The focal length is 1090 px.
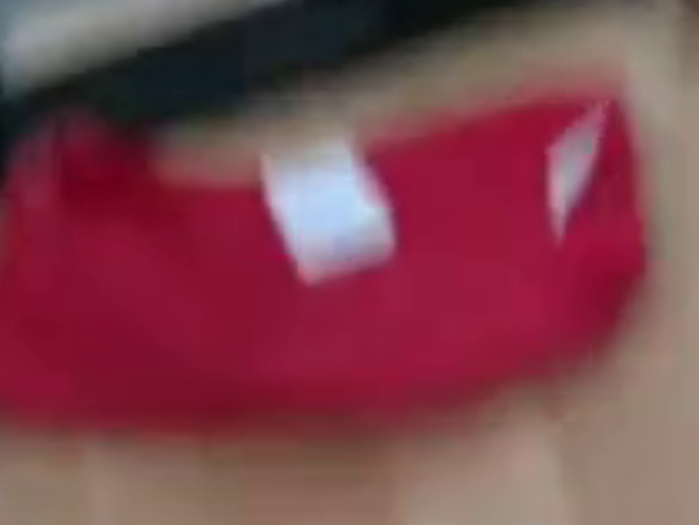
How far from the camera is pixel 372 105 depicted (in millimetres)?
458

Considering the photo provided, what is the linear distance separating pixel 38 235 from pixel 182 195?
0.067m

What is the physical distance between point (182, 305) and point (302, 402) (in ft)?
0.142

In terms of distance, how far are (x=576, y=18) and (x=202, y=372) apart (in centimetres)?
25.0

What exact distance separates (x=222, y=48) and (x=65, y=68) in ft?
0.272

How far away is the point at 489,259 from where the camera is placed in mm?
341

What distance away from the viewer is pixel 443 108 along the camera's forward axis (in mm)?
444

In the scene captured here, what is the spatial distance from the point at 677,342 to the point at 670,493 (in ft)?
0.179

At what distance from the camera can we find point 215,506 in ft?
1.035

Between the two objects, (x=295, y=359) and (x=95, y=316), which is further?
(x=95, y=316)

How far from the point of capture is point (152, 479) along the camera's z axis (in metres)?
0.331

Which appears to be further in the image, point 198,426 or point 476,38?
point 476,38

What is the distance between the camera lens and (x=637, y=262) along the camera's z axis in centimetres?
32.5

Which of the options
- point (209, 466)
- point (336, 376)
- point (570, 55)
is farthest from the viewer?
point (570, 55)

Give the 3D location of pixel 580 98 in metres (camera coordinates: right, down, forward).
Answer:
(0.079, -0.055, 0.384)

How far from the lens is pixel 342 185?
39.6cm

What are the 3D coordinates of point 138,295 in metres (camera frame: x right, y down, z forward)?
(-0.060, 0.010, 0.310)

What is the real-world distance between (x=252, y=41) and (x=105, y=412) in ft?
0.703

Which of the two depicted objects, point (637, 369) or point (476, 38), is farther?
point (476, 38)

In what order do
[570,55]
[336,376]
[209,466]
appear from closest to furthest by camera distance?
[336,376] → [209,466] → [570,55]

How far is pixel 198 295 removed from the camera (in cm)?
35.9

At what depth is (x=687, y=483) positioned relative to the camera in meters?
0.278

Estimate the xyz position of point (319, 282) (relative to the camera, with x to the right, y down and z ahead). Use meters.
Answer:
(-0.010, 0.007, 0.354)
